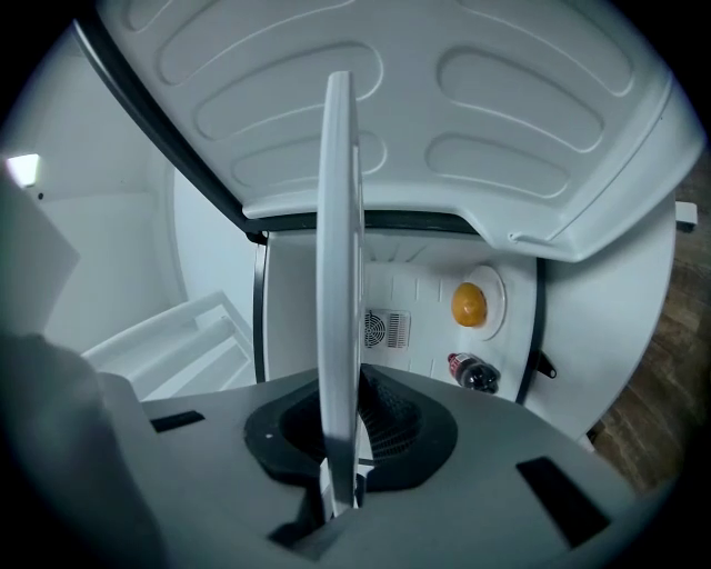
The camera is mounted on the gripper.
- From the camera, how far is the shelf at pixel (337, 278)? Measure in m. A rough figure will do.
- 0.06 metres
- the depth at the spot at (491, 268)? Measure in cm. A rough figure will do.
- 25 centimetres
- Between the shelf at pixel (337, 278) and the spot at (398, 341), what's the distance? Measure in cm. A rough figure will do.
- 32 centimetres
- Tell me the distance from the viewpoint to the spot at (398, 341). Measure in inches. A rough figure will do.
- 13 inches
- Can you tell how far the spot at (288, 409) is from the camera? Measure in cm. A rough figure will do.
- 5 centimetres
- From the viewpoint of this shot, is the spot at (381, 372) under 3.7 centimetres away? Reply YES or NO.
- NO
